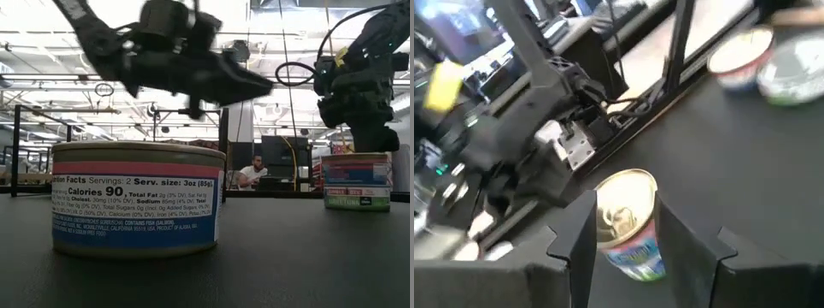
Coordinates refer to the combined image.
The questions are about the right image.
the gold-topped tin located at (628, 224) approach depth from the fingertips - 9.9 centimetres
